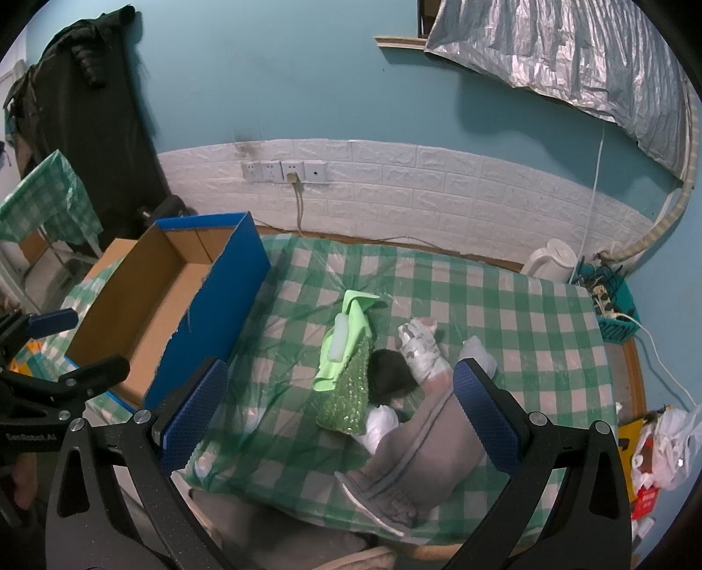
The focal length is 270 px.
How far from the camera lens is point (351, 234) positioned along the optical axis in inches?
40.24

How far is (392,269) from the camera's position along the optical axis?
433mm

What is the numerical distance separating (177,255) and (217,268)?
25.6 cm

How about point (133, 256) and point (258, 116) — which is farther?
point (258, 116)

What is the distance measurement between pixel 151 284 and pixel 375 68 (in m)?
0.74

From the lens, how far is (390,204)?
87.5 cm

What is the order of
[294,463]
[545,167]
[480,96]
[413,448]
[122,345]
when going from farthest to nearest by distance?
[545,167], [480,96], [122,345], [294,463], [413,448]

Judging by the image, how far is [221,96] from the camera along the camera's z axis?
2.302ft

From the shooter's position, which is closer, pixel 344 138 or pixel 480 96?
pixel 480 96

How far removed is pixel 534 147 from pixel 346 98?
56.3cm

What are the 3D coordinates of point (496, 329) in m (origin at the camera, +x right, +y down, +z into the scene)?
(0.242, 0.070, 0.365)

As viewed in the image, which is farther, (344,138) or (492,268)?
(344,138)

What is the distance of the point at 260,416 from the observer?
290mm

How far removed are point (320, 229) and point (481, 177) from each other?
2.057 feet

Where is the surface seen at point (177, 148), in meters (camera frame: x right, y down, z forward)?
(-0.700, -0.582, 0.909)

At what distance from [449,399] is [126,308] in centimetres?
50.5

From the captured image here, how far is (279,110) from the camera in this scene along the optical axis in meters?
0.72

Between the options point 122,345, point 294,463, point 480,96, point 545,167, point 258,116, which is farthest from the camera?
point 258,116

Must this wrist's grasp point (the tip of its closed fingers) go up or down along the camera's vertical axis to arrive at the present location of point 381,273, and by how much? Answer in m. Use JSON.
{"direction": "up", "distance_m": 0.053}

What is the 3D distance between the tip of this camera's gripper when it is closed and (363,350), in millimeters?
162

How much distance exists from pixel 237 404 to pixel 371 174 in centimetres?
75.3

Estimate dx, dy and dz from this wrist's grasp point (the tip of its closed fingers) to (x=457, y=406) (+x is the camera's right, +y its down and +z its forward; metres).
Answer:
(0.124, 0.093, 0.117)

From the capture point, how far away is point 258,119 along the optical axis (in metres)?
0.76

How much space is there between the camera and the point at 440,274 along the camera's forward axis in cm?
42.1

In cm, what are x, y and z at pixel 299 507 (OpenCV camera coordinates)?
(-4.2, 23.6, 21.1)

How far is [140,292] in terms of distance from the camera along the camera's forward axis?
1.299 ft

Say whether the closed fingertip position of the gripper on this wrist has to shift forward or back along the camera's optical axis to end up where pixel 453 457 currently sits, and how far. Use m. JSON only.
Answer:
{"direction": "forward", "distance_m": 0.072}
